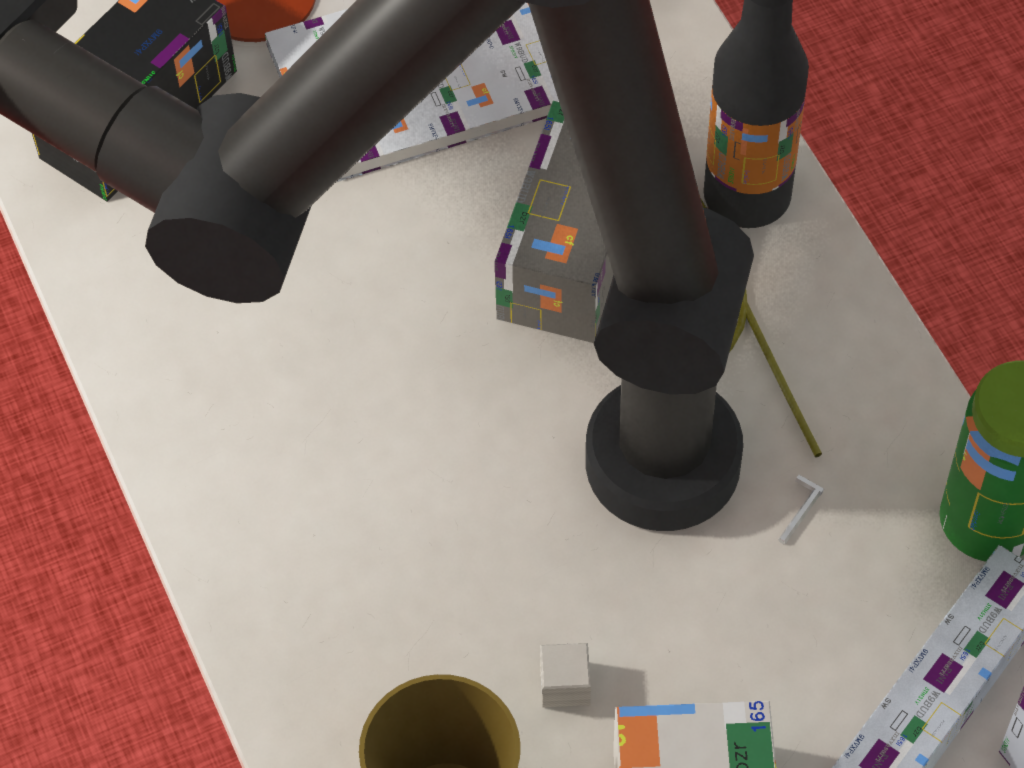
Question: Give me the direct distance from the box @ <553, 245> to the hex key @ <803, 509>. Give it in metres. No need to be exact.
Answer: Around 0.2 meters.

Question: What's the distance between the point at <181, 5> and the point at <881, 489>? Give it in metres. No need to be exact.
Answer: Around 0.6 meters.

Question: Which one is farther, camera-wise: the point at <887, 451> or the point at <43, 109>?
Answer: The point at <887, 451>.

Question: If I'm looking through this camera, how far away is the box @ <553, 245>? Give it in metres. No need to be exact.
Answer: Around 1.6 meters.

